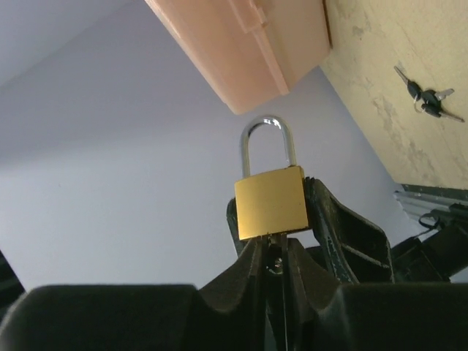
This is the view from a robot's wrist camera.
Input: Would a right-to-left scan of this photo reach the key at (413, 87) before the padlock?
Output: Yes
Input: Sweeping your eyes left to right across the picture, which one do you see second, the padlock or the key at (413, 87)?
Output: The key
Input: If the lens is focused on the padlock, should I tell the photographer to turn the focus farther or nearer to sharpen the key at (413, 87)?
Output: Farther
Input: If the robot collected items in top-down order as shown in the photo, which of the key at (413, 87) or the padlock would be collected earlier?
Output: The key
